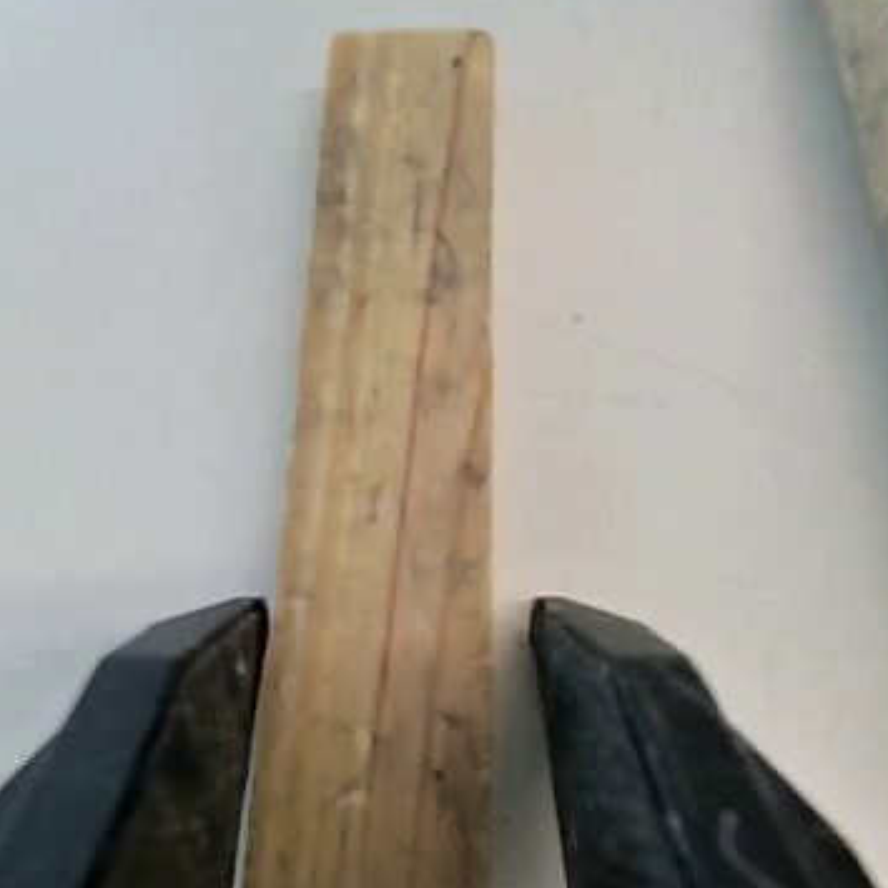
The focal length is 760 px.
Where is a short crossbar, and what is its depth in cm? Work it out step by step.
Position in the image: (395, 515)
Edges: (278, 558), (489, 561)
Size in the image = sqrt((489 - 278)^2 + (561 - 558)^2) = 211 px
Physical size: about 2.7 cm
Depth = focal length * physical size / size in the image = 760 * 2.7 / 211 = 9.7 cm
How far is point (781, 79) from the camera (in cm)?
12.5
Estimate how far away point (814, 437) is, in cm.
10.8
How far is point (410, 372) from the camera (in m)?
0.10
